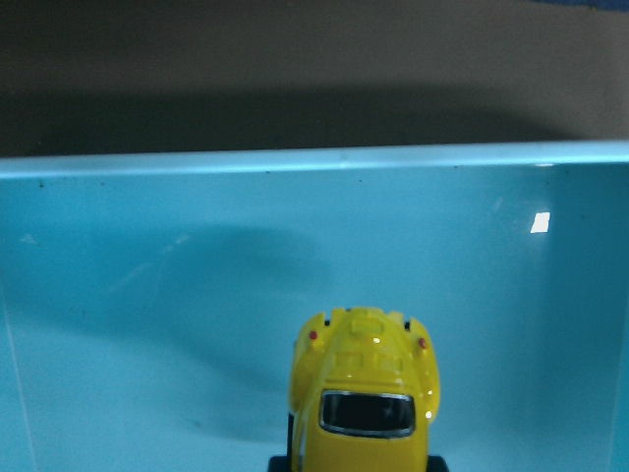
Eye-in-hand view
1. Give the depth of the surface at <419, 183> relative to the camera.
Estimated at 20.3 centimeters.
2. Please determine how far apart the surface at <601, 277> and the surface at <64, 17> are.
They're about 27.0 centimeters apart.
3. Determine whether the surface at <598, 287> is positioned at a distance of less than 30 centimeters from the camera. Write 1 for yes and 0 for no.
1
4. Say how far the surface at <576, 254> is from the surface at <419, 183>.
Approximately 8.0 centimeters.
5. How far away from the viewer does the surface at <576, 254> sit?
I'd estimate 20.7 centimeters.
6. What's the depth to the surface at <601, 277>?
The camera is 20.9 centimeters from the surface at <601, 277>.
